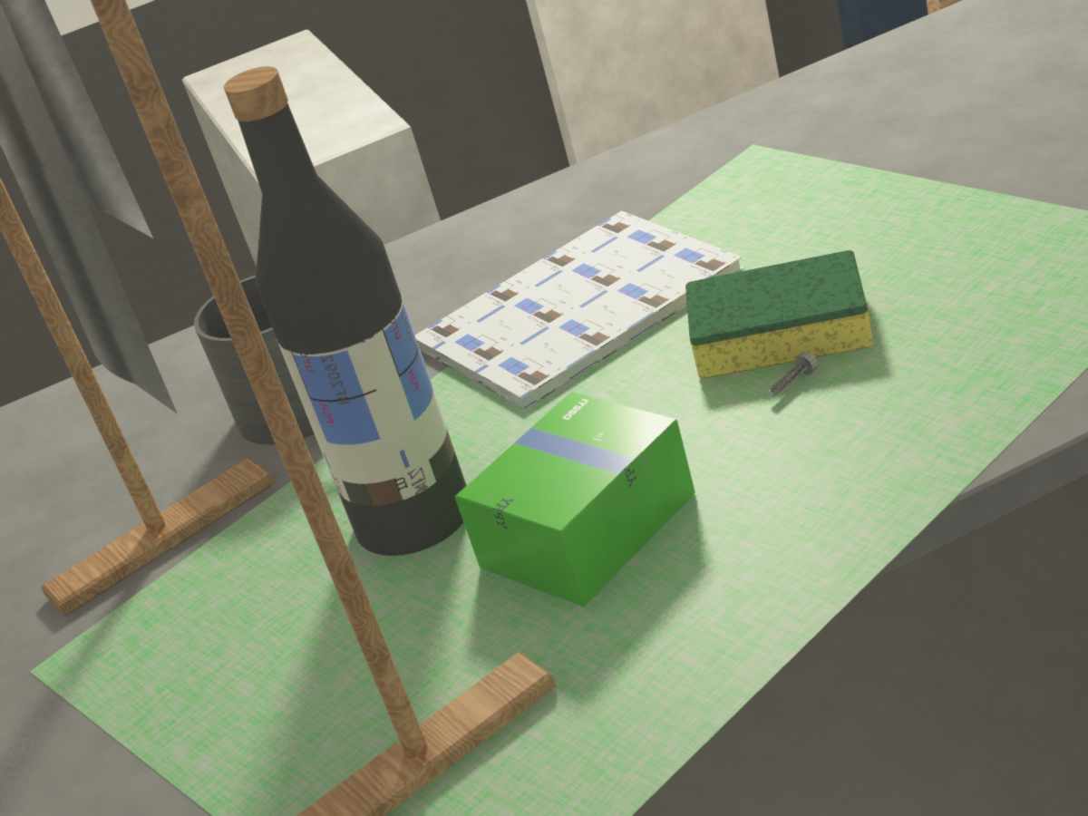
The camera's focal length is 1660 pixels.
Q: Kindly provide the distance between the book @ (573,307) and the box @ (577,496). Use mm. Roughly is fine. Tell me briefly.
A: Estimated: 287 mm.
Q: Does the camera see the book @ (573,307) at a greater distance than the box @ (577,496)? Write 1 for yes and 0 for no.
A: 1
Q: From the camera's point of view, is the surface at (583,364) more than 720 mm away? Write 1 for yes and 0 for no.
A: 1
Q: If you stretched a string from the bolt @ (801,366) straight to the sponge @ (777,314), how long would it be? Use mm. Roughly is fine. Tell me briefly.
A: roughly 39 mm
